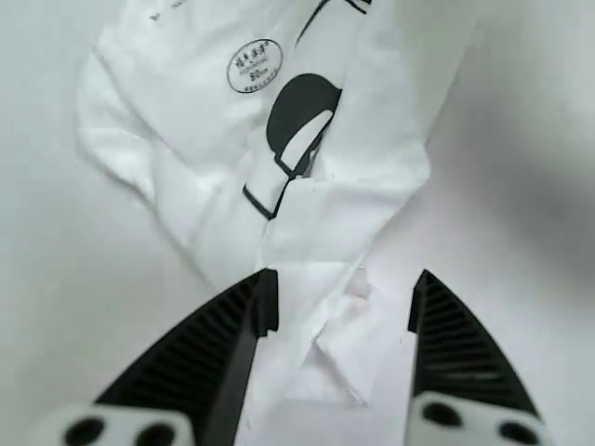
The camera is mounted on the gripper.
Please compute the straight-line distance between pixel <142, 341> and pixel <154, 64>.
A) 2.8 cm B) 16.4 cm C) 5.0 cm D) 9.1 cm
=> B
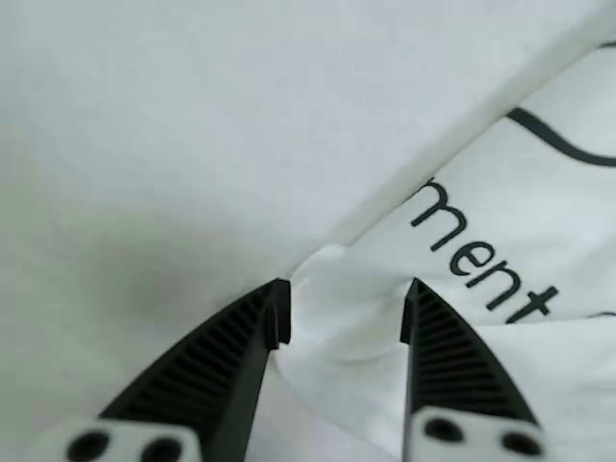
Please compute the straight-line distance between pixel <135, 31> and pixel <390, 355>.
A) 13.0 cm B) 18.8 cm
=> A
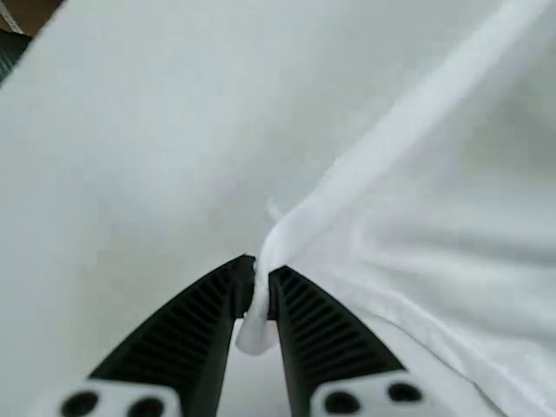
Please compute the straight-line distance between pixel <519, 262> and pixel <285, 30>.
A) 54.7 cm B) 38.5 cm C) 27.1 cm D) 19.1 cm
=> D
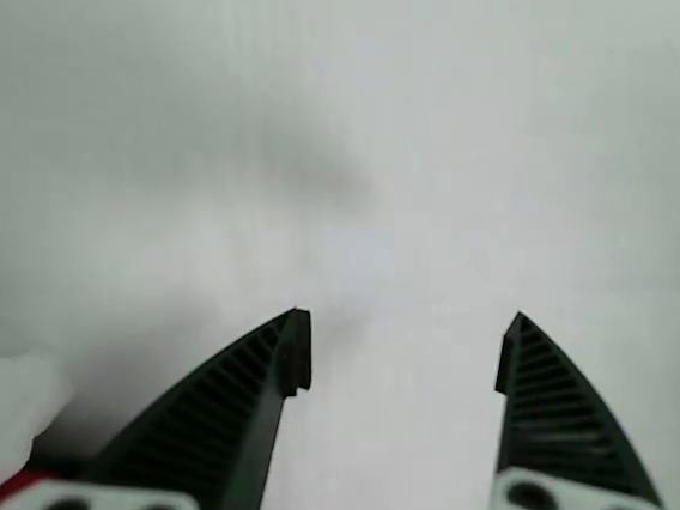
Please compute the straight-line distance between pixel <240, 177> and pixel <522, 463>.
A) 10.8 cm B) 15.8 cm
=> A
